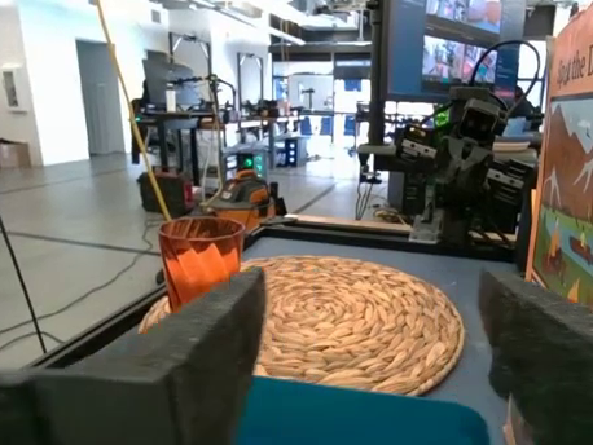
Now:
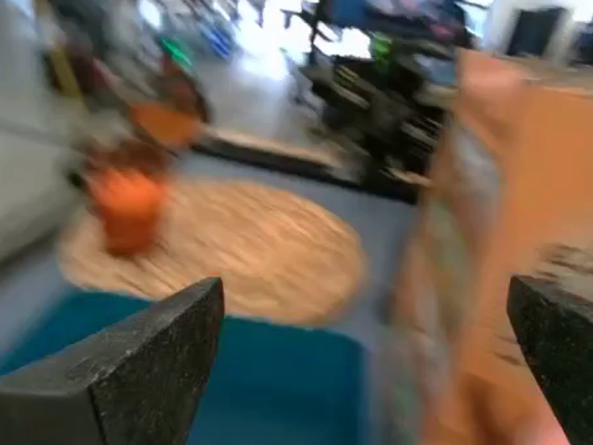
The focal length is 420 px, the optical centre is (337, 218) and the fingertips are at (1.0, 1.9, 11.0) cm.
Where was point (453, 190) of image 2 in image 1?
[570, 187]
